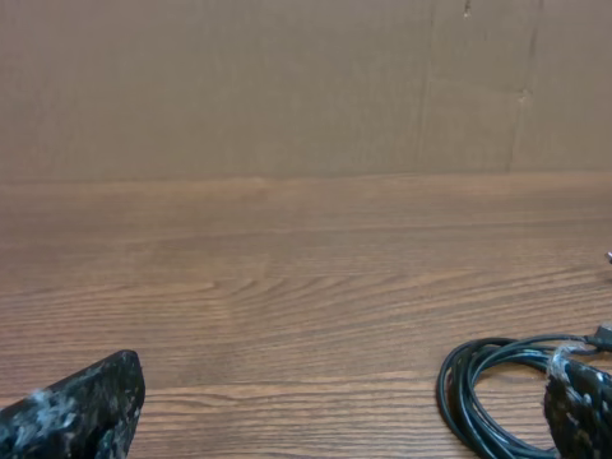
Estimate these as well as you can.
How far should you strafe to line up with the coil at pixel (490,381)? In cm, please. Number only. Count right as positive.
+10
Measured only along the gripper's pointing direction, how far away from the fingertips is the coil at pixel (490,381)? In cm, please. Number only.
15
